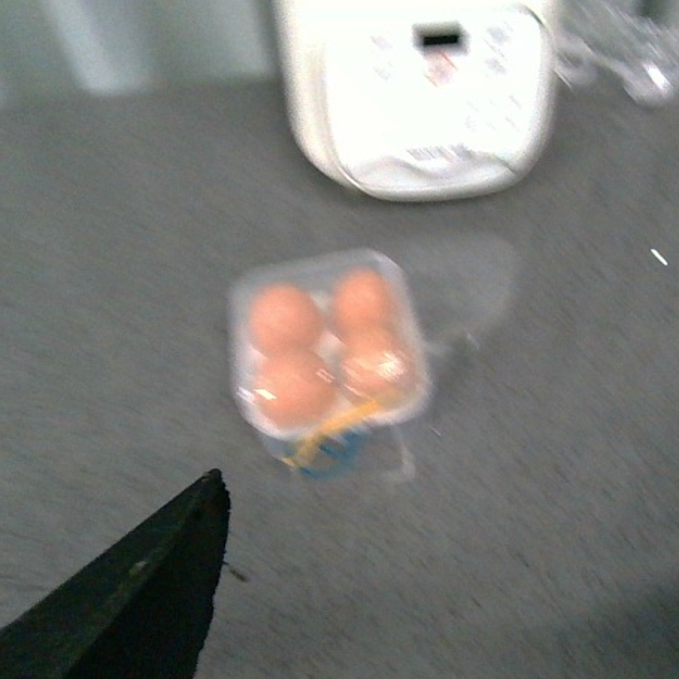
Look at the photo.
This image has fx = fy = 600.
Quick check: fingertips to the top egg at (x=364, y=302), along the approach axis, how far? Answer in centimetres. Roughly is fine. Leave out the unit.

24

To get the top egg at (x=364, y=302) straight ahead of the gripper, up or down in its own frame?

down

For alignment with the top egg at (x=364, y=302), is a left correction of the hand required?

yep

